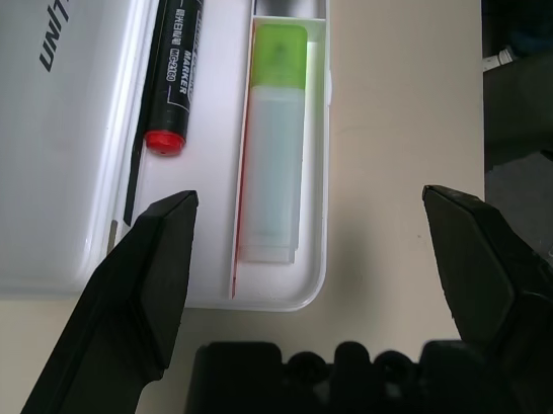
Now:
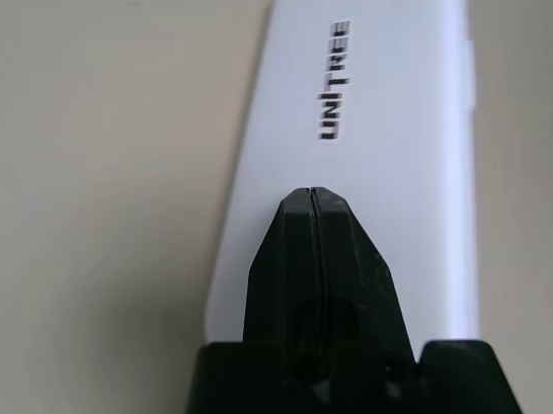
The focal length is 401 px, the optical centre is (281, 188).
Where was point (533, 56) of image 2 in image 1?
out of view
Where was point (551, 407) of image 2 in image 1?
[417, 306]
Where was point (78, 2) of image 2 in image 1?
out of view
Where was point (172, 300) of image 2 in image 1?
hidden
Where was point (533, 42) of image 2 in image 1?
out of view
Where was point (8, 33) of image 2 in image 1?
out of view
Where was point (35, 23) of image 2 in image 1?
out of view
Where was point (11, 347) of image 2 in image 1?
out of view
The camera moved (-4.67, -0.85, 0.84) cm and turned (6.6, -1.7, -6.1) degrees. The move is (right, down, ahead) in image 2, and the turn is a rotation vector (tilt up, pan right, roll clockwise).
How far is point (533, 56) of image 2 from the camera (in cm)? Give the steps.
Same point in image 1: out of view, so can't triangulate
Estimated depth ≈ 22.2 cm
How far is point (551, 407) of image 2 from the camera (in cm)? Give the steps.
Same point in image 1: (417, 306)
Lens distortion: small
Without the rotation = (417, 306) rotated by (-6.6, 1.7, 6.1) degrees = (420, 375)
Disparity in x = 420 - 551 = -131 px
Pixels from centre = 420 - 281 = 139 px
Depth = (focal length * move right - pixels from centre * move ahead) / disparity = (401 * (-4.67) - 139 * 0.84) / (-131) = (-1872.67 - 116.76) / (-131) = -1989.43 / (-131) = 15.2 cm
